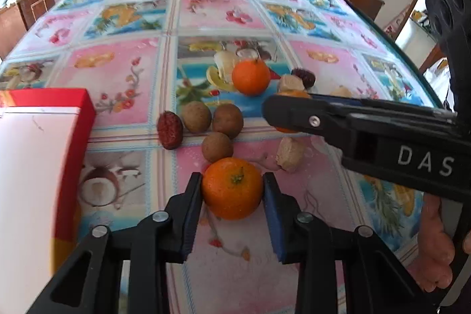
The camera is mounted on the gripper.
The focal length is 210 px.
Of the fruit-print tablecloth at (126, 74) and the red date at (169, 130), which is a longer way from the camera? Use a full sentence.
For the fruit-print tablecloth at (126, 74) versus the red date at (169, 130), the deeper object is the fruit-print tablecloth.

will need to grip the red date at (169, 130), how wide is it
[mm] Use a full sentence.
Width-wise, the red date at (169, 130) comes in at 19 millimetres.

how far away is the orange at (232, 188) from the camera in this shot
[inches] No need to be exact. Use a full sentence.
The range from the camera to the orange at (232, 188) is 4 inches.

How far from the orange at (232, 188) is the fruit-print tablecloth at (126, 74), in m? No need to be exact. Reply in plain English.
Straight-line distance, the fruit-print tablecloth at (126, 74) to the orange at (232, 188): 0.16 metres.

